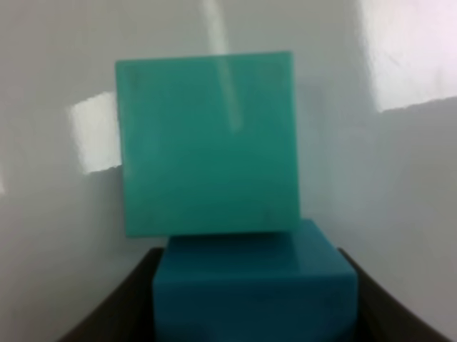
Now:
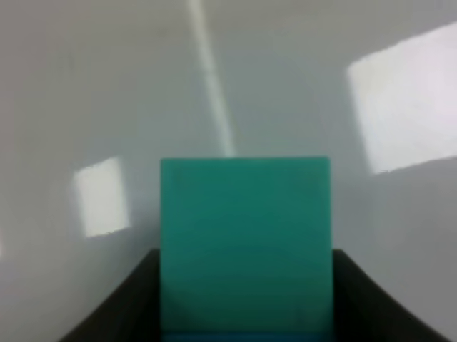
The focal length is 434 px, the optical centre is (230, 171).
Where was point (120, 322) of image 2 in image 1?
on the gripper
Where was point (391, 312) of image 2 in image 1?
on the gripper
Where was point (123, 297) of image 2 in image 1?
on the gripper
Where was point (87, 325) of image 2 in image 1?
on the gripper
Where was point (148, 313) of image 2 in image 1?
on the gripper
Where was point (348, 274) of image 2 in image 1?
on the gripper
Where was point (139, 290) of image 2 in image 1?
on the gripper
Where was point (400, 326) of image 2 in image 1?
on the gripper
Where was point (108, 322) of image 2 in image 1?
on the gripper
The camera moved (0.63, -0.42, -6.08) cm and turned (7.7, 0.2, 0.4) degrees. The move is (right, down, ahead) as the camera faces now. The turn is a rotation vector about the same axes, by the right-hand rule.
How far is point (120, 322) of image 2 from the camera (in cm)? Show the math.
In image 1: it moves with the camera, so can't triangulate
Depth by eye ≈ 9.2 cm
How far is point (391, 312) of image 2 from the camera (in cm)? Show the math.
In image 1: it moves with the camera, so can't triangulate
Depth by eye ≈ 8.8 cm
